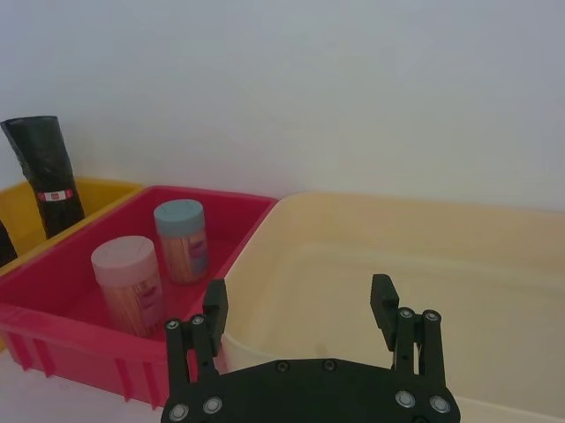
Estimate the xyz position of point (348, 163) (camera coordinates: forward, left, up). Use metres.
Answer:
(0.386, -0.071, 0.054)

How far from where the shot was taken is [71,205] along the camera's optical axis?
41.2 centimetres

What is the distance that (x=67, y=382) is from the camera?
27.0cm

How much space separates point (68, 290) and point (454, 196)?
397mm

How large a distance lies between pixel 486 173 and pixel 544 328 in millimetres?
151

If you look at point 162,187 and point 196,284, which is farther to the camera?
point 162,187

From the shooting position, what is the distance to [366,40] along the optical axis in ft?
1.061

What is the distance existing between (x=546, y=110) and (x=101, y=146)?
49.8cm

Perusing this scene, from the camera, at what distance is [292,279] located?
14.75 inches

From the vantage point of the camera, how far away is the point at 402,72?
328 mm

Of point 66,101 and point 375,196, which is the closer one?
point 375,196

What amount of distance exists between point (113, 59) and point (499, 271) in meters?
0.489

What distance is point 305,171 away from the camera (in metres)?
0.403

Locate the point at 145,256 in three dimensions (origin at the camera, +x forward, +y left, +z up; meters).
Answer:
(0.278, 0.112, -0.036)

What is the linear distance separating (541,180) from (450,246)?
10.7 centimetres

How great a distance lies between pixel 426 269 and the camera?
15.18 inches

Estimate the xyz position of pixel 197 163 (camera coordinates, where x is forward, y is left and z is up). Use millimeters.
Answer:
(432, 108, 60)

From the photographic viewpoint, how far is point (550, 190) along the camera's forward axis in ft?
1.112

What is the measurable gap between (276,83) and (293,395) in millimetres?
327

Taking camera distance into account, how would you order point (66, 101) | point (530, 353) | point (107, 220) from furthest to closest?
point (66, 101) > point (107, 220) > point (530, 353)

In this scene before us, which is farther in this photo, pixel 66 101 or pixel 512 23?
pixel 66 101

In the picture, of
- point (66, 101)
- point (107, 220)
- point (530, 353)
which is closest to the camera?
point (530, 353)

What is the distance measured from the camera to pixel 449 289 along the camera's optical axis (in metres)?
0.354
